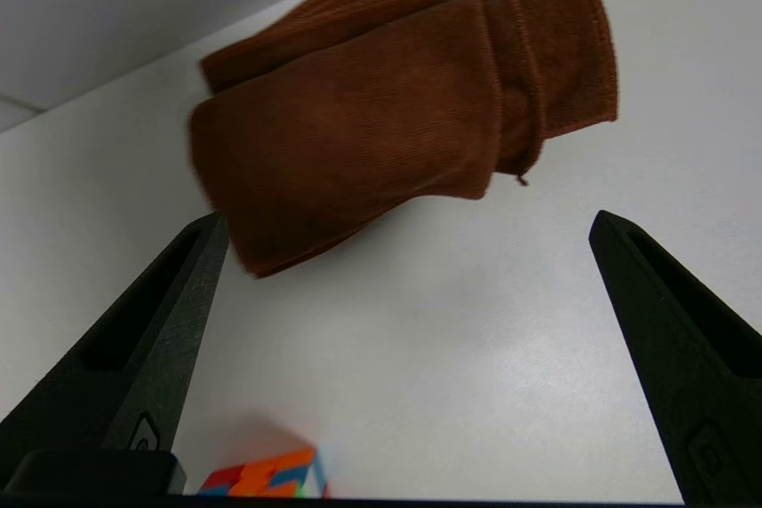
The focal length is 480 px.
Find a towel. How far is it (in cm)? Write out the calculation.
Location: (370, 125)
Opposite edges: (194, 167), (607, 18)
Size in the image = sqrt((607 - 194)^2 + (167 - 18)^2) = 439 px
Real size: about 15.9 cm
Depth = focal length * real size / size in the image = 480 * 15.9 / 439 = 17.4 cm
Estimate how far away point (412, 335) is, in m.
0.249
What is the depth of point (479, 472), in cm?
24.6
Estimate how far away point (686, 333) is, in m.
0.086
